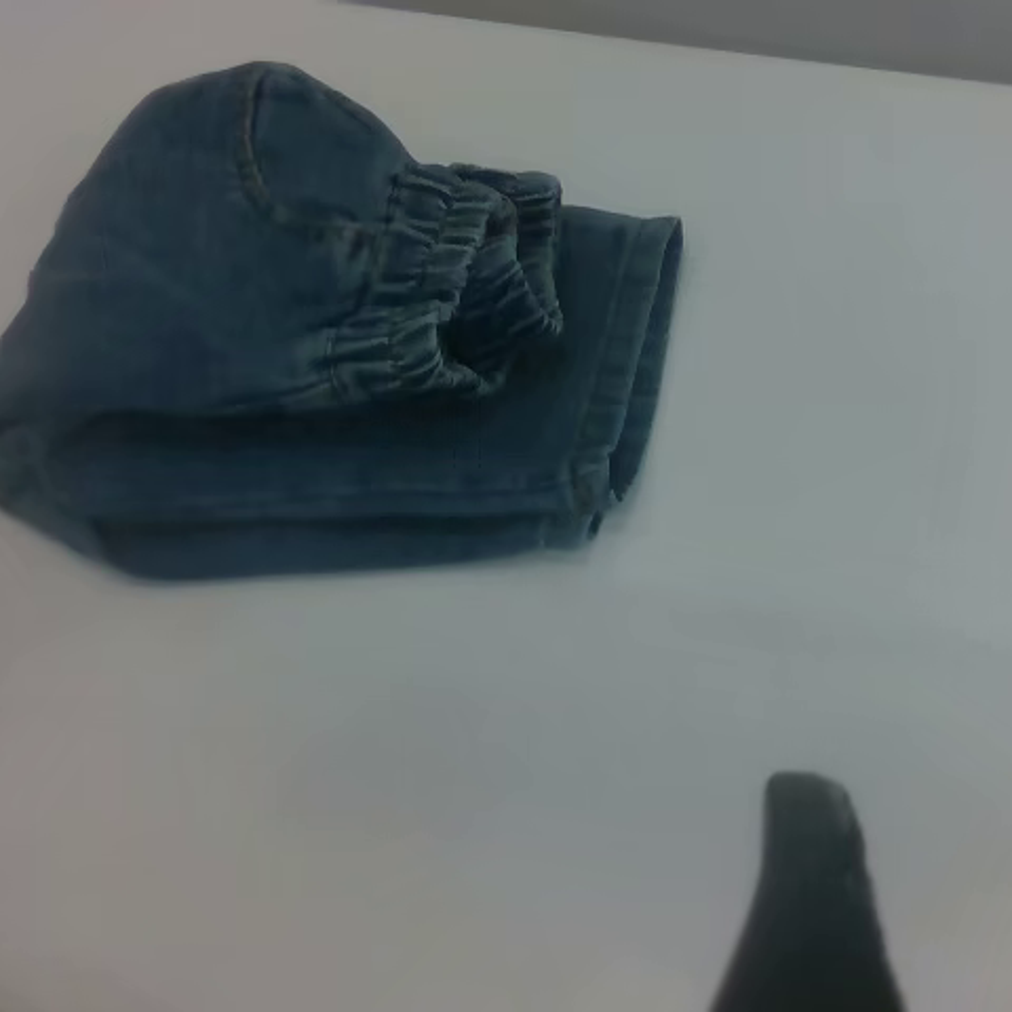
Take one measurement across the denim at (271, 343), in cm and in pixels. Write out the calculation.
Physical size ≈ 27.6 cm
Edge pixels: (44, 253), (630, 485)
Size in the image = sqrt((630 - 44)^2 + (485 - 253)^2) = 630 px
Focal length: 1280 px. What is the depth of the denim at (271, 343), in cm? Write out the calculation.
Depth = focal length * physical size / size in the image = 1280 * 27.6 / 630 = 56.1 cm
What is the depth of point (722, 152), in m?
0.697
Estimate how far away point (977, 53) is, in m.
0.786
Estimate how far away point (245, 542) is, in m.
0.531
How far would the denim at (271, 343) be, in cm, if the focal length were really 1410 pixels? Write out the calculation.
Depth = focal length * physical size / size in the image = 1410 * 27.6 / 630 = 61.8 cm
